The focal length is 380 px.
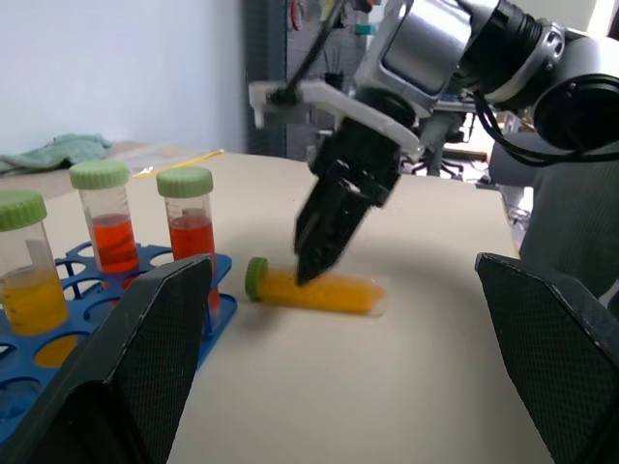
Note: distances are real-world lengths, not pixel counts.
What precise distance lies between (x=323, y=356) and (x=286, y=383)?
0.034m

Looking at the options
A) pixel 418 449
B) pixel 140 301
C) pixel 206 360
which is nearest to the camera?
pixel 140 301

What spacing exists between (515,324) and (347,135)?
18.1cm

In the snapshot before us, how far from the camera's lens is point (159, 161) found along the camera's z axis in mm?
713

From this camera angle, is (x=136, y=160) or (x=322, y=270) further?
(x=136, y=160)

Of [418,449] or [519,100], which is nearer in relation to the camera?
[418,449]

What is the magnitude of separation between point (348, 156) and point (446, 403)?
0.163 metres

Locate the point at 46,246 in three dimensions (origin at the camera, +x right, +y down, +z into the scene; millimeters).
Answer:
(-139, 8, 201)

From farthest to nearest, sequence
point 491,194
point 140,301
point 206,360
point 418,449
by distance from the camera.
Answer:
point 491,194, point 206,360, point 418,449, point 140,301

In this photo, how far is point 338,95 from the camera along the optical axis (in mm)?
217

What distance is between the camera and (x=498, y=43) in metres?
0.270

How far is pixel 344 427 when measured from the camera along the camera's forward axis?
208 mm

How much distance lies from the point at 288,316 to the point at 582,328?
0.247 meters

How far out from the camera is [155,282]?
0.075m

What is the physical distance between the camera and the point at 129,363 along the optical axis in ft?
0.195

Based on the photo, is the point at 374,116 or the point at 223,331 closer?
the point at 374,116

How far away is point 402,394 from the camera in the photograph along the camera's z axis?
9.06 inches

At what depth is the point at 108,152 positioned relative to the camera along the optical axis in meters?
0.759

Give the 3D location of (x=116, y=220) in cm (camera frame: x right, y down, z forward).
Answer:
(-13.0, -0.8, 25.6)

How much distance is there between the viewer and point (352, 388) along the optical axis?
234mm

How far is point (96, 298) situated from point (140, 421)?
0.690 ft

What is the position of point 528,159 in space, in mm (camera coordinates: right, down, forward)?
(190, -63, 327)

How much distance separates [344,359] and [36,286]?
0.612 feet
